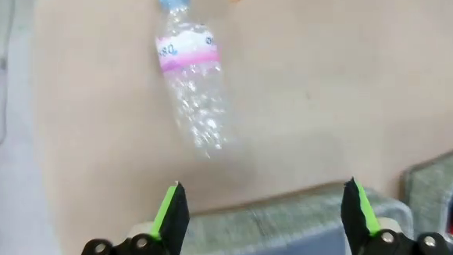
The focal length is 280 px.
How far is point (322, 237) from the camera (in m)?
0.310
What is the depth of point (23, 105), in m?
0.900
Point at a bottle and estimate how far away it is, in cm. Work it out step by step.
Pixel: (187, 49)
Endpoints: (164, 77), (218, 61)
Apparent span = √((218 − 164)² + (77 − 61)²) = 56 px
True span ≈ 5.3 cm
Depth = focal length × true span ÷ apparent span = 280 × 5.3 ÷ 56 = 26.5 cm
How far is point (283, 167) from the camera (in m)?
0.310
